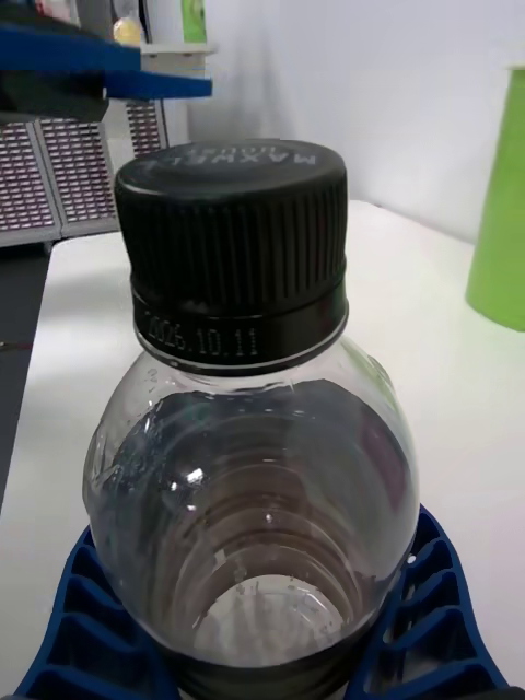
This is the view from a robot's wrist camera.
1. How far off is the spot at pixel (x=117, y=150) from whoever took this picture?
Depth: 46.0 inches.
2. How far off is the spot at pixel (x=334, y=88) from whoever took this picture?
Depth: 35.5 inches.
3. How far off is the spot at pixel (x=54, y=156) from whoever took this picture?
Depth: 109.0 inches.
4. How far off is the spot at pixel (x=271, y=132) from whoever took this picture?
Depth: 49.9 inches.
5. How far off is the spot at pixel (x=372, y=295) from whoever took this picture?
Depth: 19.9 inches.
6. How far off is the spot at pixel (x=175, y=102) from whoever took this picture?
Depth: 93.1 inches.
